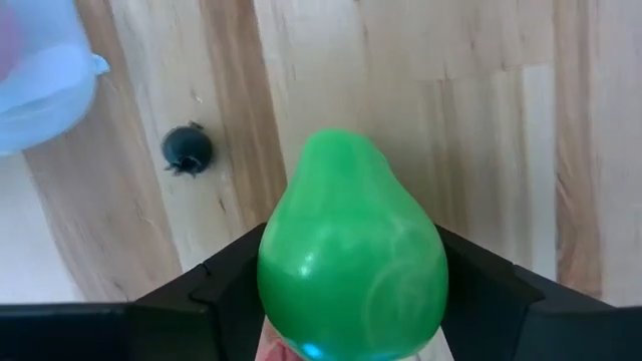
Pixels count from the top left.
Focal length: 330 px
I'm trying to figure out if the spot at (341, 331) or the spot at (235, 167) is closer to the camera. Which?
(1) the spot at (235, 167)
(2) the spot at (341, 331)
2
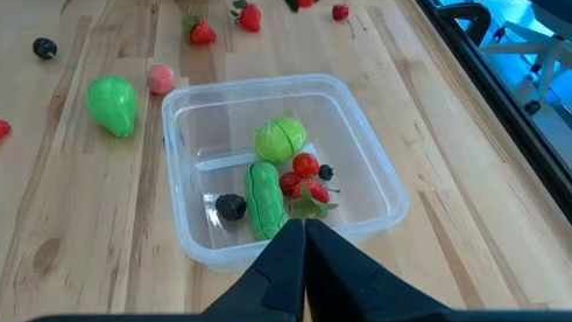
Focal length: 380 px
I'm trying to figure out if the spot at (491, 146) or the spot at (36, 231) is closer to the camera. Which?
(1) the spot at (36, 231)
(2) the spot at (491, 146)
1
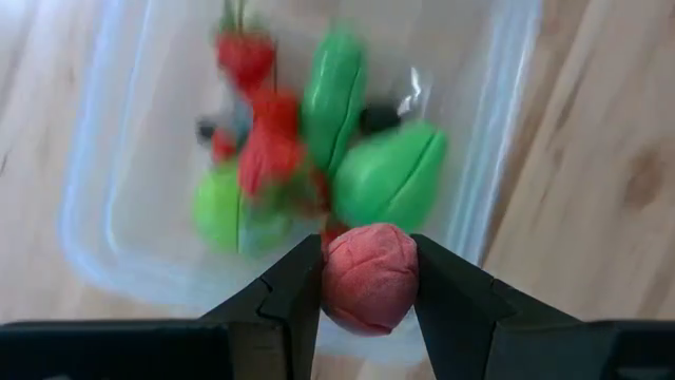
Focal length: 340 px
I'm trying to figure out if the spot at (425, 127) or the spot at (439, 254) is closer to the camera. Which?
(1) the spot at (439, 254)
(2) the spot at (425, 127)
1
